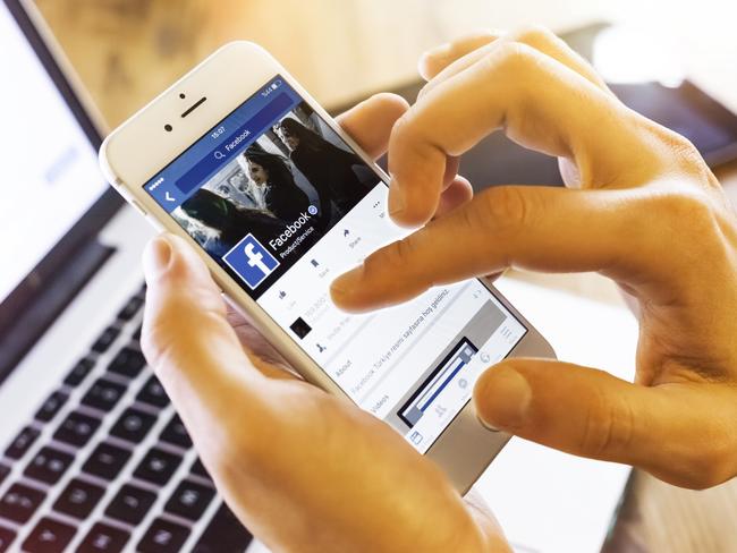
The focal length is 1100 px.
Tell me the actual length of the smartphone. Answer in cm. A rough figure will do.
The true length of the smartphone, not its pixel size, is 13 centimetres.

